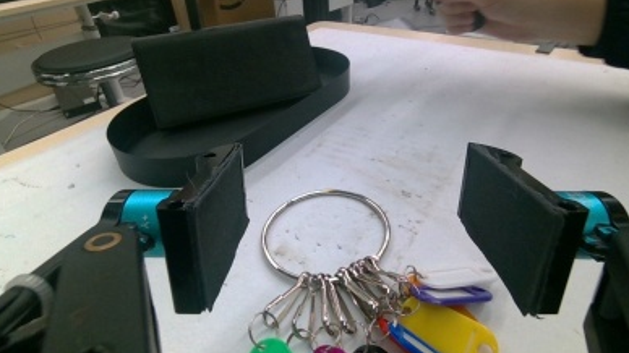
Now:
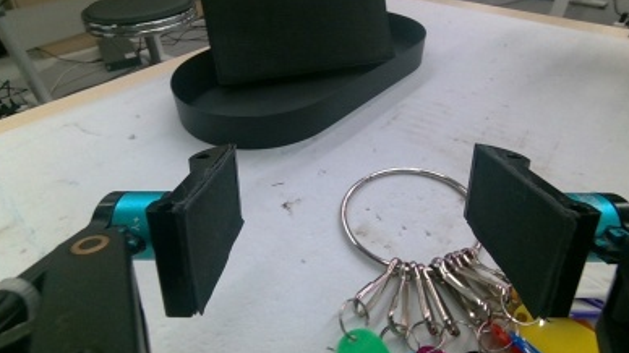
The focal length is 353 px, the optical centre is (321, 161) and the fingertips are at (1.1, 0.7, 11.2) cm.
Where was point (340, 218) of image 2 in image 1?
[261, 241]
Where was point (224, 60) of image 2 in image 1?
[161, 106]
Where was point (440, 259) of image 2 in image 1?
[344, 269]
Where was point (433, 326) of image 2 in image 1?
[331, 327]
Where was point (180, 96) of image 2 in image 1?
[116, 144]
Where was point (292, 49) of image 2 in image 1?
[225, 90]
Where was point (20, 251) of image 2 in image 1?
out of view
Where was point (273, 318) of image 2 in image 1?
[194, 338]
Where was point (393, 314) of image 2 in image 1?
[296, 321]
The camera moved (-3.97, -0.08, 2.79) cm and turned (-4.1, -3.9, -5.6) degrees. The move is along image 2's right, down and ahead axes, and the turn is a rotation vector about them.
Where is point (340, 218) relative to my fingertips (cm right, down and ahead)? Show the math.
Match in image 1: (261, 241)
Lens distortion: small
With the camera's turn undone = (261, 241) rotated by (4.1, 3.9, 5.6) degrees = (280, 209)
Shift in x = 280 - 340 = -60 px
Pixels from centre = 280 - 321 = -41 px
Depth = (focal length * move right - pixels from centre * move ahead) / shift = (353 * (-3.97) - (-41) * 2.79) / (-60) = (-1401.41 - (-114.39)) / (-60) = -1287.02 / (-60) = 21.5 cm
Right of the camera = (x - centre x) * depth / focal length = (340 - 321) * 21.5 / 353 = 1.2 cm
Down from the camera = (y - centre y) * depth / focal length = (218 - 161) * 21.5 / 353 = 3.5 cm
Offset = (right, down, depth) - fingertips = (1.2, 3.5, 21.5) - (1.1, 0.7, 11.2) = (0.1, 2.8, 10.3) cm
Between the fingers? no
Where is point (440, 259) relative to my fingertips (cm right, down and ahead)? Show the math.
Match in image 1: (344, 269)
Lens distortion: small
With the camera's turn undone = (344, 269) rotated by (4.1, 3.9, 5.6) degrees = (358, 245)
Shift in x = 358 - 440 = -82 px
Pixels from centre = 358 - 321 = 37 px
Depth = (focal length * move right - pixels from centre * move ahead) / shift = (353 * (-3.97) - 37 * 2.79) / (-82) = (-1401.41 - 103.23) / (-82) = -1504.64 / (-82) = 18.3 cm
Right of the camera = (x - centre x) * depth / focal length = (440 - 321) * 18.3 / 353 = 6.2 cm
Down from the camera = (y - centre y) * depth / focal length = (259 - 161) * 18.3 / 353 = 5.1 cm
Offset = (right, down, depth) - fingertips = (6.2, 5.1, 18.3) - (1.1, 0.7, 11.2) = (5.1, 4.4, 7.1) cm
Between the fingers? no
